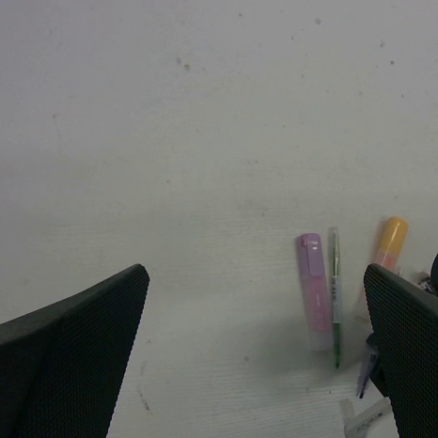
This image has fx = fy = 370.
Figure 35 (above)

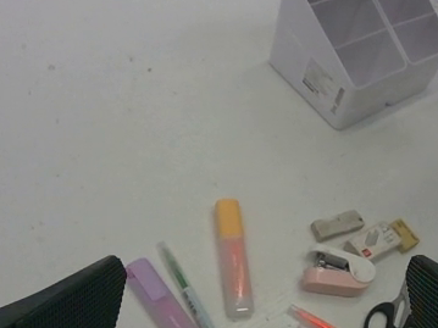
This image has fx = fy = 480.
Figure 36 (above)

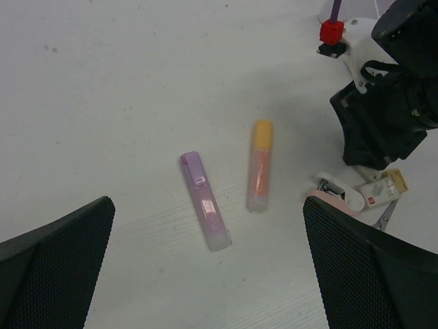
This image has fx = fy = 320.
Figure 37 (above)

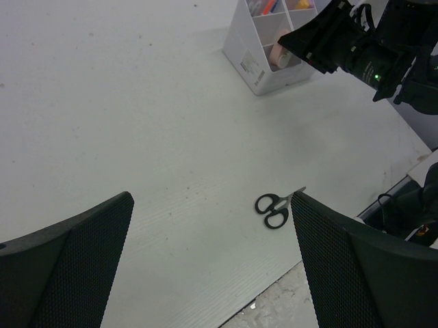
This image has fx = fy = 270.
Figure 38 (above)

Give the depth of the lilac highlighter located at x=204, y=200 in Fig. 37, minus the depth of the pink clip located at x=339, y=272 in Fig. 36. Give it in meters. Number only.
-0.076

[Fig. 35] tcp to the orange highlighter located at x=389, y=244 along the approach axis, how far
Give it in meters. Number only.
0.168

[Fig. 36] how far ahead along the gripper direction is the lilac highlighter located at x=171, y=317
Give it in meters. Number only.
0.117

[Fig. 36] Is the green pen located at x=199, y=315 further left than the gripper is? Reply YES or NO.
YES

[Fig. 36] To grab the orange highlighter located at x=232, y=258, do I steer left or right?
left

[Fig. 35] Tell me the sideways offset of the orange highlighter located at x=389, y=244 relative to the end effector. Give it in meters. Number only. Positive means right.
0.137

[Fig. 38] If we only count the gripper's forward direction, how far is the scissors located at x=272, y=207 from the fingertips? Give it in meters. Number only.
0.163

